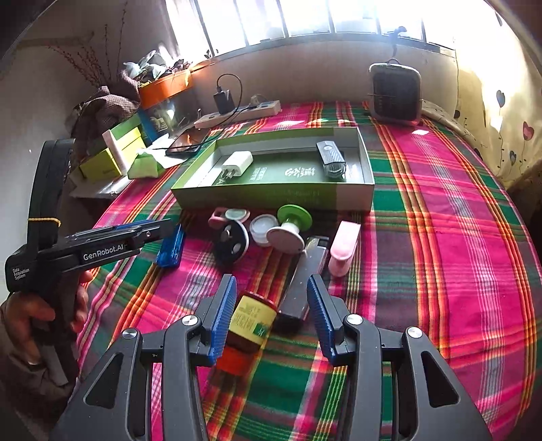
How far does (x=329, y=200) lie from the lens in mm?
202

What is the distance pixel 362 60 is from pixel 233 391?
0.711 metres

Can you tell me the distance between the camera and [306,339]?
0.132 meters

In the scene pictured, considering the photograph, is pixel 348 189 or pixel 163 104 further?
pixel 163 104

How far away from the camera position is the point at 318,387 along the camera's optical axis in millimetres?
104

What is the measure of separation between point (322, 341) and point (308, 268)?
8.7 cm

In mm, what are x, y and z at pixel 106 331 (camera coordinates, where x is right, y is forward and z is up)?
(-182, 158, -116)

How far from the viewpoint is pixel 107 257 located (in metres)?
0.109

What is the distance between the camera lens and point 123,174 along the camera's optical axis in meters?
0.474

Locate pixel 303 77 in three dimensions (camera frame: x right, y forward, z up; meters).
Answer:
(0.102, 0.505, 0.451)

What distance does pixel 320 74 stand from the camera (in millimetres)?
479

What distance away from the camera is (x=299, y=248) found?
0.174 meters

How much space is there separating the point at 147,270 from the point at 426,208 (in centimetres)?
32.4

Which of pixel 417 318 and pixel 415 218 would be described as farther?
pixel 415 218

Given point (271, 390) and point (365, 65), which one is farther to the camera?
point (365, 65)

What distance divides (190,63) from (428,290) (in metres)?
0.873

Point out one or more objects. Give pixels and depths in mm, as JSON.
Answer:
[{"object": "dark flat bar", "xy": [301, 282], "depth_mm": 155}, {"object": "white cap", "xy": [261, 229], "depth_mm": 191}, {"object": "black disc", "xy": [230, 244], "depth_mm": 188}, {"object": "pink clip", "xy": [344, 248], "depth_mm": 150}, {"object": "yellow label", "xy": [249, 322], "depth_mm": 123}, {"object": "green-and-white spool", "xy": [290, 231], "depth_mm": 163}]

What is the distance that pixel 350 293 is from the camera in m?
0.147
